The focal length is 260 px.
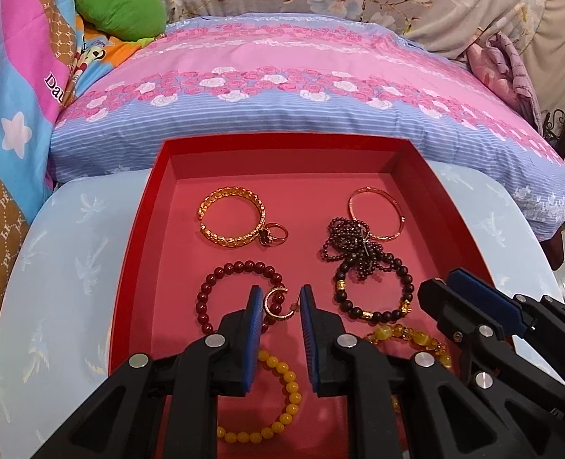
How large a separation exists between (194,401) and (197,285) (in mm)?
131

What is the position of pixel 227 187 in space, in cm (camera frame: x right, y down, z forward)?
(-4.9, -3.7, 22.1)

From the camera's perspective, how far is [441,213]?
0.614 feet

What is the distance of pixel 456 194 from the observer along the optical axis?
25.2 cm

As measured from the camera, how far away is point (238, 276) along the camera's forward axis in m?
0.18

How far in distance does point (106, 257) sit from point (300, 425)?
0.648ft

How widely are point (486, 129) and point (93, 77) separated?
749mm

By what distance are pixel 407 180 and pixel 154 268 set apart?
9.62 inches

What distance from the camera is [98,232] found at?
195 millimetres

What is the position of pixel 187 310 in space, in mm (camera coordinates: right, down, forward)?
(-66, 56, 162)

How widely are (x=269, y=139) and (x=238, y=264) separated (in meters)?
0.11

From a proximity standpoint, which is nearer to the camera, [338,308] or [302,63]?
[338,308]

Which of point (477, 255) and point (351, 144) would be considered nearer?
point (477, 255)

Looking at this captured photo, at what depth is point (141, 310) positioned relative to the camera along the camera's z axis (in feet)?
0.46

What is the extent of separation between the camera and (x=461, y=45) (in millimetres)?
651

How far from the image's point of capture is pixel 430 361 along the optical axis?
6.2 centimetres

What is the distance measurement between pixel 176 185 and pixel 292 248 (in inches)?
5.06

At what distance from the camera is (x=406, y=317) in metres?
0.17

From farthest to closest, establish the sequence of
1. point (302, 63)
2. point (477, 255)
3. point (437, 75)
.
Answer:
point (437, 75)
point (302, 63)
point (477, 255)

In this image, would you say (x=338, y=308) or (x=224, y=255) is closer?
(x=338, y=308)

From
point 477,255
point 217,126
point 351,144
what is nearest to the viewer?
point 477,255

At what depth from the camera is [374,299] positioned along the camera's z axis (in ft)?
0.57

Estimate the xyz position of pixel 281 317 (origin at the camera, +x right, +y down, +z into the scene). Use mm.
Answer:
(-1, 58, 160)
